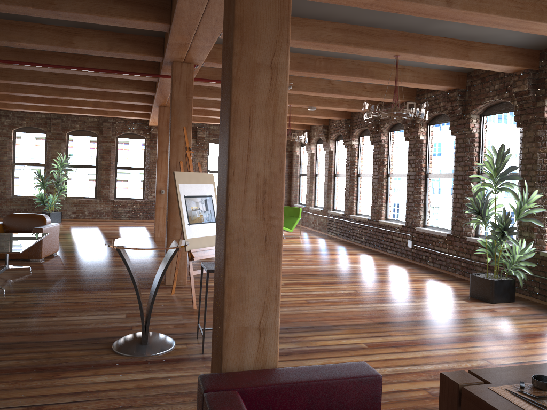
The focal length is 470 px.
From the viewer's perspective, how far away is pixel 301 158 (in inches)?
638

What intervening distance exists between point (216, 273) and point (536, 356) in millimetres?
3407

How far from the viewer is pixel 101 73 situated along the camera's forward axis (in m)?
7.63

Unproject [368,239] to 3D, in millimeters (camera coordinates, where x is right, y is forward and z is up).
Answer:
(2215, 10991, -1321)

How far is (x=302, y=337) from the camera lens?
458cm

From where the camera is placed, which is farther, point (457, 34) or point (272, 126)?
point (457, 34)

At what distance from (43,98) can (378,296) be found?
9297 millimetres

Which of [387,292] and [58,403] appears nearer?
[58,403]

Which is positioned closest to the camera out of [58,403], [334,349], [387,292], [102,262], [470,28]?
[58,403]

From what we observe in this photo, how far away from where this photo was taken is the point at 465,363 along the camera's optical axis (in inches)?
160

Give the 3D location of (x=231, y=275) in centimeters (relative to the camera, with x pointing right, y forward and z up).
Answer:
(-21, 229, -45)

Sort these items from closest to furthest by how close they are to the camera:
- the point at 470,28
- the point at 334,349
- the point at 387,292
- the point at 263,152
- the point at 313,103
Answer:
1. the point at 263,152
2. the point at 334,349
3. the point at 470,28
4. the point at 387,292
5. the point at 313,103

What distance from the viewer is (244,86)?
7.50 feet

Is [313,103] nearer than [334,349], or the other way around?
[334,349]

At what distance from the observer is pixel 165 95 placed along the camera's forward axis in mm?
9248

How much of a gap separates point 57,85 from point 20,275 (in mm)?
3768

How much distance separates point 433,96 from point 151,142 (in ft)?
31.4

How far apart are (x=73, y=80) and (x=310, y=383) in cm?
825

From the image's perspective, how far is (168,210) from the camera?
6507mm

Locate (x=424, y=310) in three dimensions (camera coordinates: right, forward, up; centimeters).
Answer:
(183, 571, -154)

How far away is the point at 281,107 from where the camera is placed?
234 centimetres

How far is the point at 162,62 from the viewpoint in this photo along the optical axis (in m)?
6.74

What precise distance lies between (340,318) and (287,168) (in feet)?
38.1
